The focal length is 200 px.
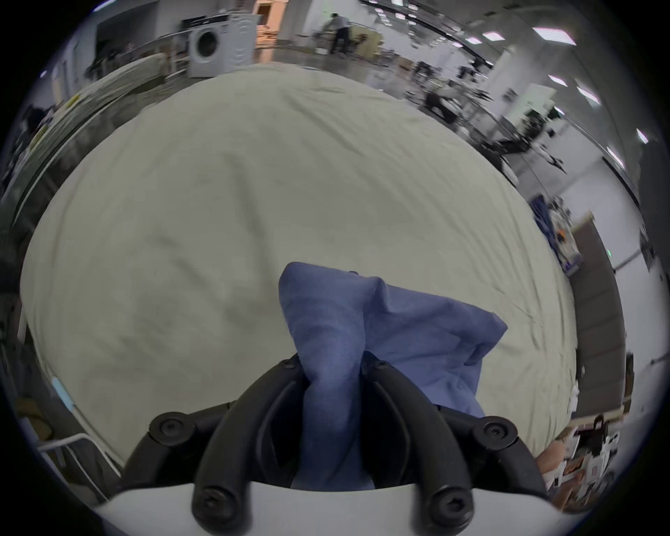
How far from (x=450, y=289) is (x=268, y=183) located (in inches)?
10.02

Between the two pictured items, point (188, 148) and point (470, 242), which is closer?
point (188, 148)

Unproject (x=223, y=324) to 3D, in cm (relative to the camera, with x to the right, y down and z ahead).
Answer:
(-9.1, 4.5, 14.1)

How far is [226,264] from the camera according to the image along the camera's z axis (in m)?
0.160

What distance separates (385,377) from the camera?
7.8cm

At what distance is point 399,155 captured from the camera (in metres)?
0.326

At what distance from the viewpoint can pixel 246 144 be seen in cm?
22.7

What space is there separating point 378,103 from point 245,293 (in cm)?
65.4

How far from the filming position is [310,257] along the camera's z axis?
183 millimetres

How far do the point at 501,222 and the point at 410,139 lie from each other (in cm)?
31.5

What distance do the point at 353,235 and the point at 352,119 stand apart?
12.55 inches

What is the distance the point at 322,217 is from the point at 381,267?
0.082 metres

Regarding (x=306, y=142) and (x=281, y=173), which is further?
(x=306, y=142)

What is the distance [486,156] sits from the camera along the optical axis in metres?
1.690

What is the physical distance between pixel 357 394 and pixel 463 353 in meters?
0.138

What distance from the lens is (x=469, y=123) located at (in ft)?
9.271

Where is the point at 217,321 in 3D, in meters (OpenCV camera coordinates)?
(-0.096, 0.043, 0.140)

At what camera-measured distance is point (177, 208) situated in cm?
16.4

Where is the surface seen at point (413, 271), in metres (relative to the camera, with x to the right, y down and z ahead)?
(0.089, 0.003, 0.214)

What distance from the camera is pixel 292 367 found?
8.7cm

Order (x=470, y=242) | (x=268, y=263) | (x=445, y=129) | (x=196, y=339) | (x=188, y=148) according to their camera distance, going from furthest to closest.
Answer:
1. (x=445, y=129)
2. (x=470, y=242)
3. (x=188, y=148)
4. (x=268, y=263)
5. (x=196, y=339)

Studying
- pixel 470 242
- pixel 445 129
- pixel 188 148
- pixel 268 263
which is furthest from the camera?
pixel 445 129

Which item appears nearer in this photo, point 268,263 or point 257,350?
point 257,350
